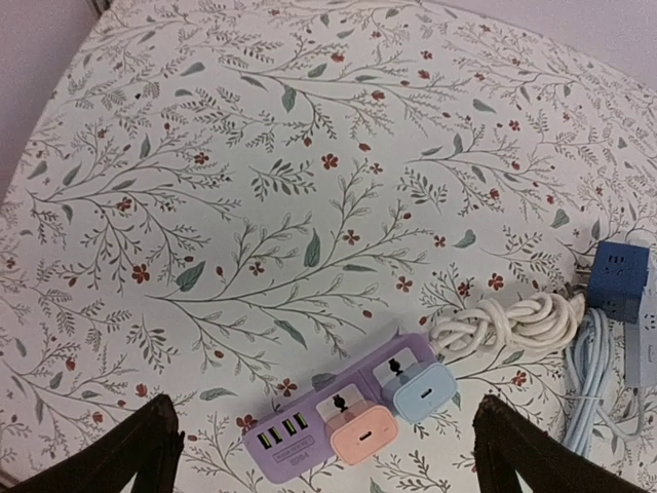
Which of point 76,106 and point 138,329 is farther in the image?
point 76,106

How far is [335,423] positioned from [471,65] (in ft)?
1.443

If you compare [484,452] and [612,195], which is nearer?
[484,452]

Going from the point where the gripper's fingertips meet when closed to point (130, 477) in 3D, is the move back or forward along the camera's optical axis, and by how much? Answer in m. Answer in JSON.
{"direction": "back", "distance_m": 0.029}

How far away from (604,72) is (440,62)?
358 millimetres

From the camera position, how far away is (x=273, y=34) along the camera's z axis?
0.391 meters

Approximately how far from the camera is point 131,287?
28.4cm

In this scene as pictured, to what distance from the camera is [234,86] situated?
0.359 m

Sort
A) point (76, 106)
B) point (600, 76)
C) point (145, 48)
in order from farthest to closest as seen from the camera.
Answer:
point (600, 76), point (145, 48), point (76, 106)

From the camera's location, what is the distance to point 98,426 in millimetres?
240

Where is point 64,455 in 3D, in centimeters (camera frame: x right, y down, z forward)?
(-25.0, 20.5, 22.6)

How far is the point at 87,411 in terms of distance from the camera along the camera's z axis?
0.244 metres

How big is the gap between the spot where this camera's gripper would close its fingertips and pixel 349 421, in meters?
0.122

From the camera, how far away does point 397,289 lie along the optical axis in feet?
0.979

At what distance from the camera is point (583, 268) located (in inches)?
12.39

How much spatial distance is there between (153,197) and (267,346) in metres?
0.180

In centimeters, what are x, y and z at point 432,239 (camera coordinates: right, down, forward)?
(9.9, -0.1, 31.4)

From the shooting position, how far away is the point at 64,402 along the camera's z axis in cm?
24.3

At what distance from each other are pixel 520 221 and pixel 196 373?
1.128ft

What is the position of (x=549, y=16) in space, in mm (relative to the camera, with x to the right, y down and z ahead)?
(363, -363, 405)

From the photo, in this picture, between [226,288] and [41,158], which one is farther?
[41,158]

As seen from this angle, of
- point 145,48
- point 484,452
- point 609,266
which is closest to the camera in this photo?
point 484,452

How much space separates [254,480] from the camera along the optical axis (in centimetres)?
24.0

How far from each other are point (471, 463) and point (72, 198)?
1.555 ft

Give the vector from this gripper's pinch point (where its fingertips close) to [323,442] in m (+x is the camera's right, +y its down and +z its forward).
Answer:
(-0.001, 0.094, 0.135)

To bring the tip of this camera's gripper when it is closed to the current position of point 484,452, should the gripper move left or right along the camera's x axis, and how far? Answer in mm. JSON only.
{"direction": "right", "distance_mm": 47}

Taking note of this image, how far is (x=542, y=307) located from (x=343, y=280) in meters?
0.176
